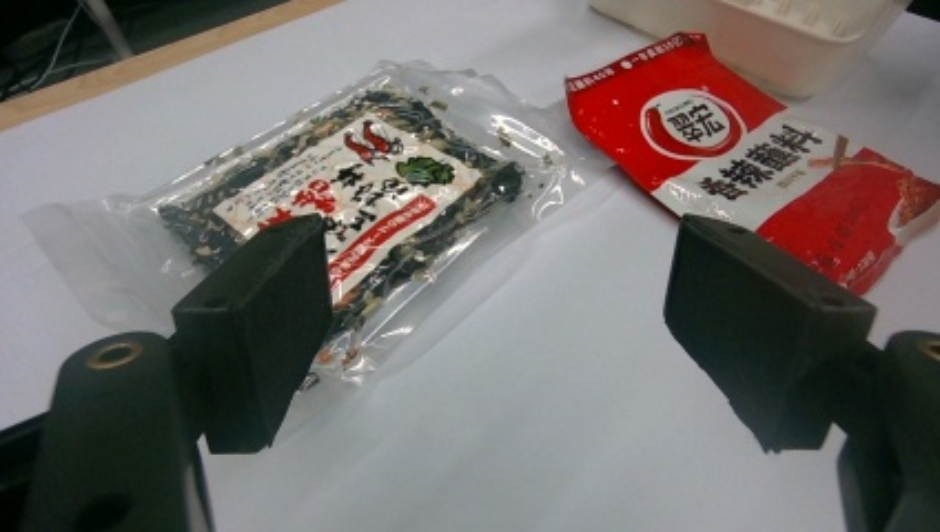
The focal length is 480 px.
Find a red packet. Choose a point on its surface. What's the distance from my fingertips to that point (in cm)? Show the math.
Where the fingertips would meet: pixel (490, 245), depth ≈ 10.8 cm
Red packet: pixel (734, 162), depth ≈ 30.8 cm
Ahead = object depth - fingertip depth = 30.8 - 10.8 = 20.0 cm
Right of the fingertips ≈ 16.6 cm
Down from the fingertips ≈ -6.2 cm
Straight-line distance = √(ahead² + right² + down²) = √(20.0² + 16.6² + (-6.2)²) = 26.7 cm
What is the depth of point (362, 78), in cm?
34.4
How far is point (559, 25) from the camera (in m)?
0.425
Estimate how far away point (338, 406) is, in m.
0.215
